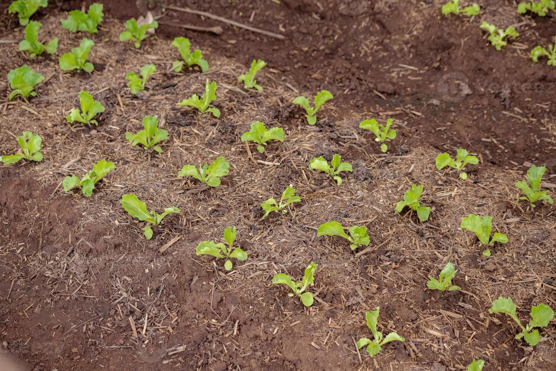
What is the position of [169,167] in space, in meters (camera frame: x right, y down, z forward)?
(-0.76, -0.12, 3.12)

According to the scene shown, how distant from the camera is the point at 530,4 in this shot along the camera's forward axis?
4.39 meters

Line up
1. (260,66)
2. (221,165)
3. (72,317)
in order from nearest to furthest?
(72,317)
(221,165)
(260,66)

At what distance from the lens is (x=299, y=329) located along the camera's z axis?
2.40m

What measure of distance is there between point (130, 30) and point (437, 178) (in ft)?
9.33

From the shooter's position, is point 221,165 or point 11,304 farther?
point 221,165

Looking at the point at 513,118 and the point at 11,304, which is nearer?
the point at 11,304

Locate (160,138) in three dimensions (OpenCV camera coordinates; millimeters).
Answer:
(-826, -331, 3160)

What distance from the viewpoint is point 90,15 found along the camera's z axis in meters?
4.01

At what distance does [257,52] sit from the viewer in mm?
4227

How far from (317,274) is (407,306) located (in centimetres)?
53

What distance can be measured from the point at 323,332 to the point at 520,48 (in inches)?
133

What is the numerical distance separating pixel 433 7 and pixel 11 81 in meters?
3.80

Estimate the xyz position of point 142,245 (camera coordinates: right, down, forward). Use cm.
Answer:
(-81, 36, 270)

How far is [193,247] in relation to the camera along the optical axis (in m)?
2.70

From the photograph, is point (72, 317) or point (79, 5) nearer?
point (72, 317)

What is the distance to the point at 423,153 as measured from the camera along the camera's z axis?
3.40m

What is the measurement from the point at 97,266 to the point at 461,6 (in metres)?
4.03

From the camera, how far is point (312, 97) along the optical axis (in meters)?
3.80

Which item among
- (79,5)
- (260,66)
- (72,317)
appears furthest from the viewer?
(79,5)

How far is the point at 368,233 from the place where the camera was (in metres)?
2.82

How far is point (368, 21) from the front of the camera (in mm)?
4441

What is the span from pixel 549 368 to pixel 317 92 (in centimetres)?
234
